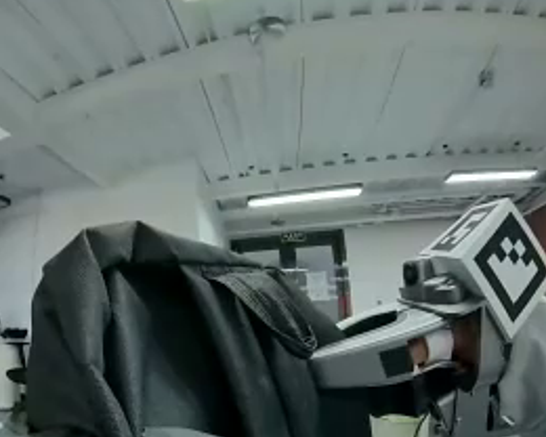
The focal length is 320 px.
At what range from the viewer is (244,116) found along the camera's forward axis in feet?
9.31

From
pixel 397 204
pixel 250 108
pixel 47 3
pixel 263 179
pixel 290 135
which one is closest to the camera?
pixel 47 3

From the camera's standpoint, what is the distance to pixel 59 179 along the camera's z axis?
3.07 meters

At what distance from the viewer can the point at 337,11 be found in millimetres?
1988

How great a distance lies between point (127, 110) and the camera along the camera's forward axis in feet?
7.79

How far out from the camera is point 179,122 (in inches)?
107.52

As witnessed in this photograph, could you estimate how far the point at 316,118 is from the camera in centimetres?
305.5

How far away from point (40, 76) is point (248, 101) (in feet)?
5.32

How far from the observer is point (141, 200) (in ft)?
10.08

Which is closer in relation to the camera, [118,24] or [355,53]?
[118,24]

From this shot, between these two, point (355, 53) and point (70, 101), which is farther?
point (355, 53)

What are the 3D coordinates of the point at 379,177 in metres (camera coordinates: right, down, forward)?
(1.258, -0.485, 4.067)

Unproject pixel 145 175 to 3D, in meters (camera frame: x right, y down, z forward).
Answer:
(-1.280, -0.487, 3.166)

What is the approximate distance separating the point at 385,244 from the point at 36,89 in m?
5.39

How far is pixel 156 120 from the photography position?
2.61 m

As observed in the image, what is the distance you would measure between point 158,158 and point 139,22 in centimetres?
166.8

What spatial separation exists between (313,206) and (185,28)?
3.54 m

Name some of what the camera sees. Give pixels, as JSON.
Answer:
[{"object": "bag", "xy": [173, 343]}]
